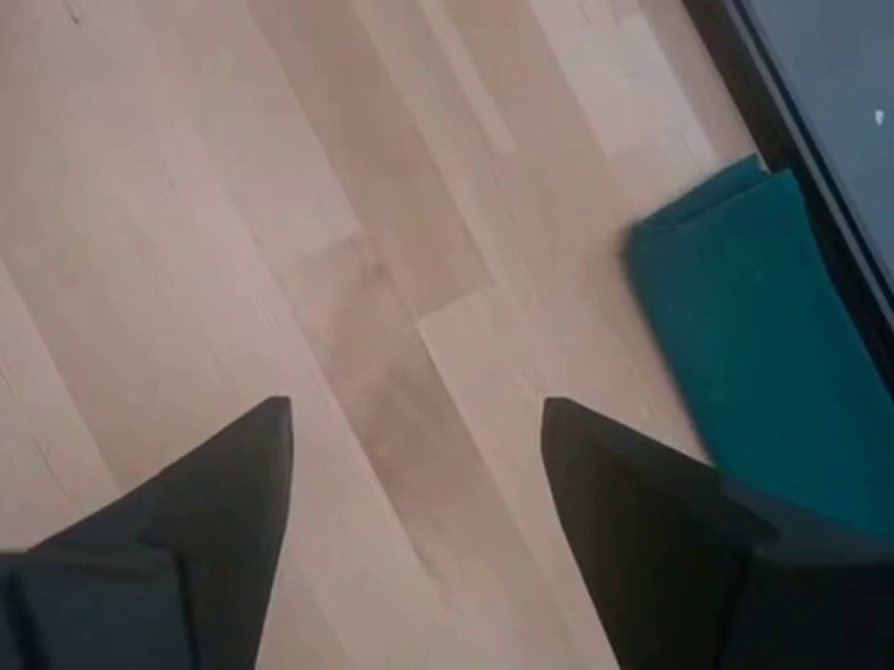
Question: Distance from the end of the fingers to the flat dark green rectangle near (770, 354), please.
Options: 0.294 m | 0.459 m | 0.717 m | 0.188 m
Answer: 0.294 m

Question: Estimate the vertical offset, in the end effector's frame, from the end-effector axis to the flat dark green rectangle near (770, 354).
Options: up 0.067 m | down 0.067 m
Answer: down 0.067 m

